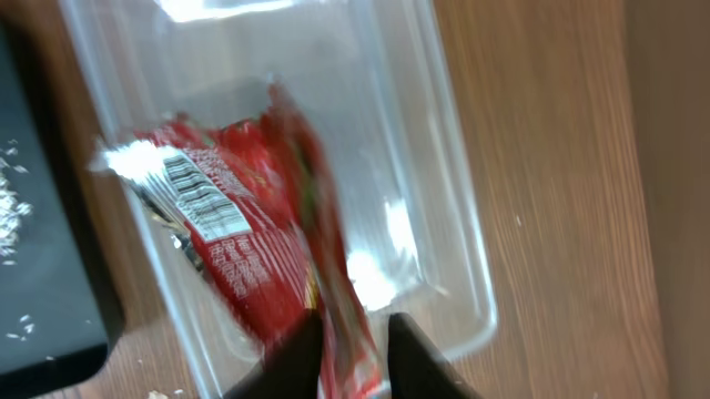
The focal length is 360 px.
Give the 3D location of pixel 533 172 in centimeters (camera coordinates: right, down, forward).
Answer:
(17.3, -2.8, 35.0)

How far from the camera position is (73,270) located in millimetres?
276

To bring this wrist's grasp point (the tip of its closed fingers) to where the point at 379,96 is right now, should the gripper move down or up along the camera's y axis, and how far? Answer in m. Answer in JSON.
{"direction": "up", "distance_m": 0.125}

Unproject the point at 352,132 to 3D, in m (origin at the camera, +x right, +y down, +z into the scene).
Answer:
(-0.003, -0.059, 0.314)

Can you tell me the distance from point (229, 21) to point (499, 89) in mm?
246

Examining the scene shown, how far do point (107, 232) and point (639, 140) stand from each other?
50.1 centimetres

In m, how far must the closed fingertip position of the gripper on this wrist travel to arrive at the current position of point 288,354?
0.029

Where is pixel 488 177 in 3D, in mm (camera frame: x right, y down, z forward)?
(126, -22, 341)

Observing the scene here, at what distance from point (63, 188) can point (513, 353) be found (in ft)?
1.364

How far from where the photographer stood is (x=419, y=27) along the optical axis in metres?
0.320

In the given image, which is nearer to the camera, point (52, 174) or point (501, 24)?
point (52, 174)

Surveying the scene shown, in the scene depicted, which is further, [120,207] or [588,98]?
[588,98]

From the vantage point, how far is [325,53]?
30.5cm

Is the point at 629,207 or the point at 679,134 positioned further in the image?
the point at 629,207

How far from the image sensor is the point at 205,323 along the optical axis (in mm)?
299

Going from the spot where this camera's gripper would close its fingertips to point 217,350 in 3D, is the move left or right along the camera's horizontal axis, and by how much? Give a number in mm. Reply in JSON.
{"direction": "left", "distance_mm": 116}

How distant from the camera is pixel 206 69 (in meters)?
0.287

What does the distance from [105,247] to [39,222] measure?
4.9cm

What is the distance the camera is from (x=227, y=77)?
0.291m

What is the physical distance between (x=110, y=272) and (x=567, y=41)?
460mm

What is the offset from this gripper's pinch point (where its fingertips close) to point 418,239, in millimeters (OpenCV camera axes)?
(58, 2, 236)

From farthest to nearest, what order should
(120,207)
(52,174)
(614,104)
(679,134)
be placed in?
1. (614,104)
2. (679,134)
3. (120,207)
4. (52,174)

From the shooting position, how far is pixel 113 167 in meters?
0.278

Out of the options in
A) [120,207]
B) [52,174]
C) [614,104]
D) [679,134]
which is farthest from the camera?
[614,104]

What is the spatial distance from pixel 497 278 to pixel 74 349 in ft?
1.205

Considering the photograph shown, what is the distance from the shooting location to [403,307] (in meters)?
0.332

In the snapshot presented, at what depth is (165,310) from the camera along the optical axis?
11.53 inches
